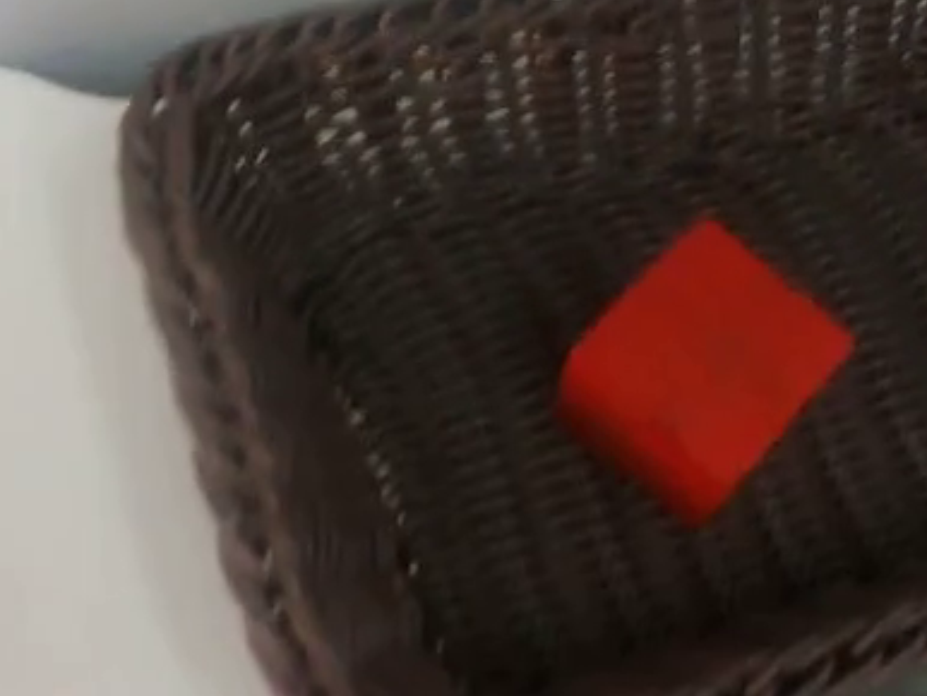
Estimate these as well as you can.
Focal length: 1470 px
### Determine the physical width of the red cube.
[A] 1.9 in [B] 1.0 in [C] 7.3 in [D] 3.8 in
A

### If I'm looking through this camera, how far away is the red cube?
[A] 13.3 in [B] 28.0 in [C] 6.3 in
A

